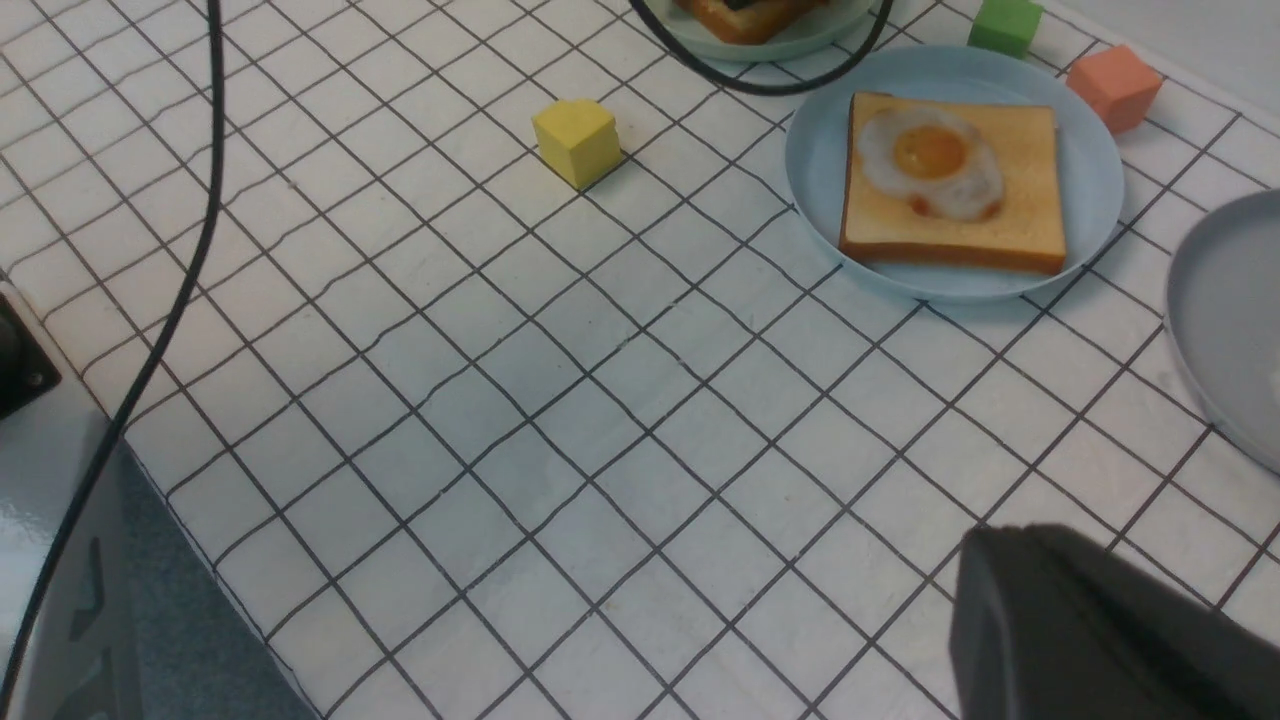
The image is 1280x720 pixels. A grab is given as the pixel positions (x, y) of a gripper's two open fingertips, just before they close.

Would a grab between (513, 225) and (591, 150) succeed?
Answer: No

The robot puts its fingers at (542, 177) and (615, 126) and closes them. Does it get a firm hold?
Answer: Yes

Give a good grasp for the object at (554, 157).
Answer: [[533, 177], [621, 124]]

